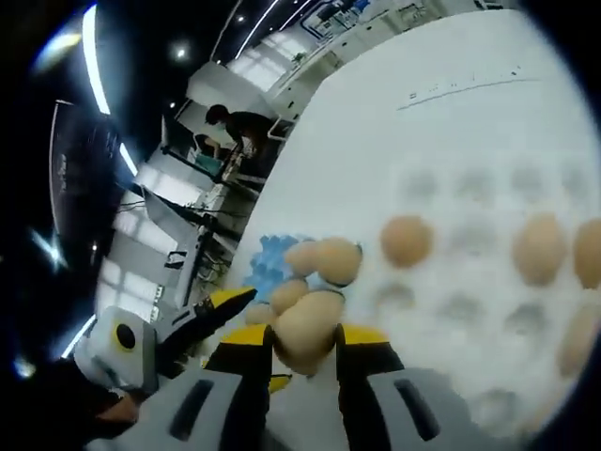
The point at (226, 84) sits 3.17 m from the camera.
The camera is separated from the point at (300, 103) by 2.80 m.
Of the two, the point at (166, 98) and the point at (424, 262), the farther is the point at (166, 98).
A string stretched from the point at (226, 84) to the point at (424, 262) would measure 4.80 m.
